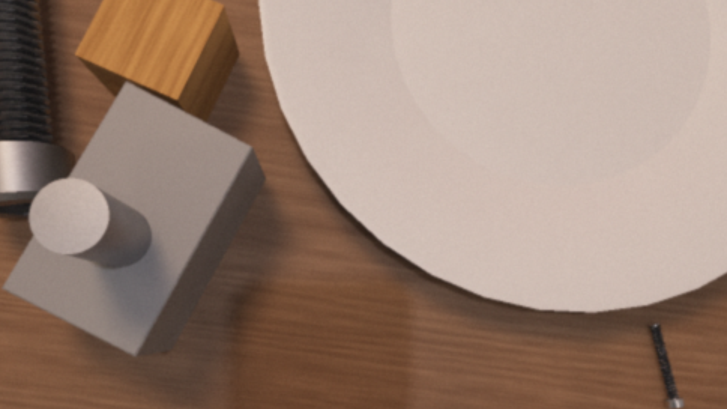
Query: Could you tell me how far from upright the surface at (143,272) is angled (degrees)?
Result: 90°
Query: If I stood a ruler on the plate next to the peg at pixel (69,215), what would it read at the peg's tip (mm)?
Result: 33 mm
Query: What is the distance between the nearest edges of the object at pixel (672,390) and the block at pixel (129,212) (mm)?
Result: 148 mm
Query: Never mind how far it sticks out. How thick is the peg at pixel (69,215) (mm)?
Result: 17 mm
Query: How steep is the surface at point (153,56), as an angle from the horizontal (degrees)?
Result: 0°
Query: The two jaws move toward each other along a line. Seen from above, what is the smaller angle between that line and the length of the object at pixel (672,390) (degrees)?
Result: 77°
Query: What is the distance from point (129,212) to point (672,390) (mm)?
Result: 188 mm
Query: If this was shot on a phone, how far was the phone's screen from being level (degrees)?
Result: 12°
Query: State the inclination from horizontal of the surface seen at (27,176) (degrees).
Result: 29°
